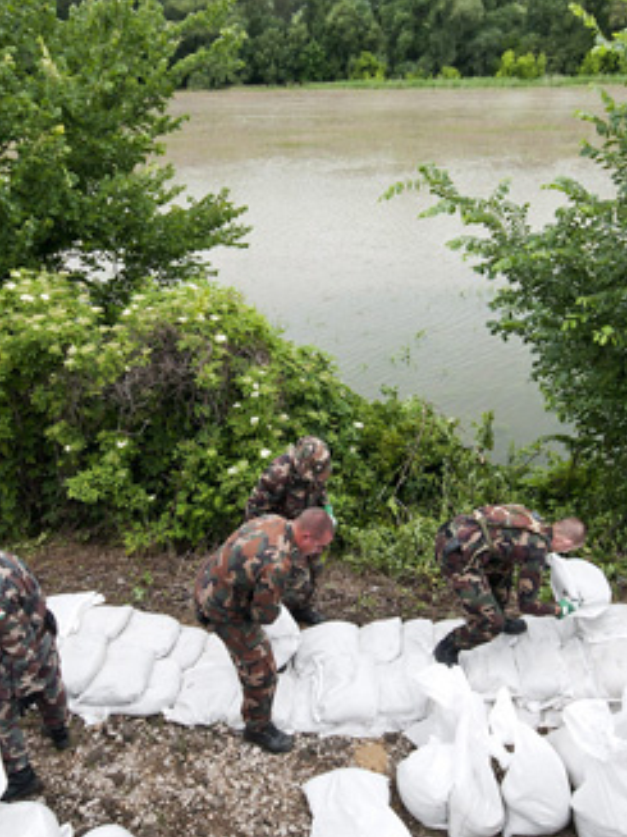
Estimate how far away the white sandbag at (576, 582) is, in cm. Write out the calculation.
Opposite edges: (549, 583), (609, 583)
Real span ≈ 28.1 cm
Span in the image = 609 − 549 = 60 px
Focal length ≈ 780 px
Distance = focal length × real span ÷ span in the image = 780 × 28.1 ÷ 60 = 365.3 cm
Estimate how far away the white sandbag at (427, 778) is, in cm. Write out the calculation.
Opposite edges: (434, 737), (423, 826)
Real span ≈ 34.2 cm
Span in the image = √((434 − 423)² + (826 − 737)²) = 90 px
Distance = focal length × real span ÷ span in the image = 780 × 34.2 ÷ 90 = 296.4 cm
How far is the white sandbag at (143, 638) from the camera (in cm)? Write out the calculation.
Opposite edges: (112, 645), (181, 626)
Real span ≈ 34.9 cm
Span in the image = √((181 − 112)² + (645 − 626)²) = 72 px
Distance = focal length × real span ÷ span in the image = 780 × 34.9 ÷ 72 = 378.1 cm
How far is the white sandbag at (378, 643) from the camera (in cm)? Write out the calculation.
Opposite edges: (382, 619), (382, 663)
Real span ≈ 21.1 cm
Span in the image = 663 − 619 = 44 px
Distance = focal length × real span ÷ span in the image = 780 × 21.1 ÷ 44 = 374.0 cm
